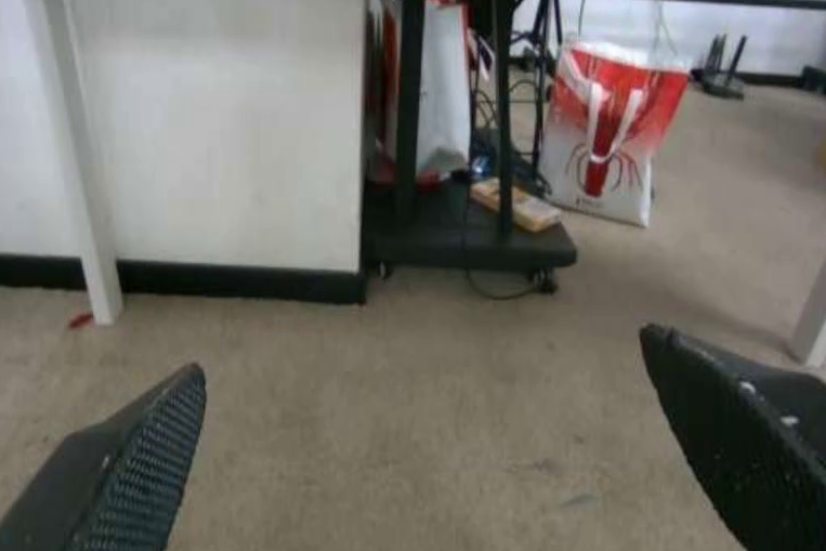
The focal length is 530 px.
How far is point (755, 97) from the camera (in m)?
2.53
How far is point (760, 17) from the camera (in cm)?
263.8
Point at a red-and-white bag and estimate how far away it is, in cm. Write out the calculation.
Location: (615, 97)
Endpoints: (548, 115), (659, 144)
Apparent span = sqrt((659 - 548)^2 + (144 - 115)^2) = 115 px
Real span ≈ 25.3 cm
Depth = focal length * real span / apparent span = 530 * 25.3 / 115 = 116.6 cm
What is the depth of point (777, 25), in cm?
265.3
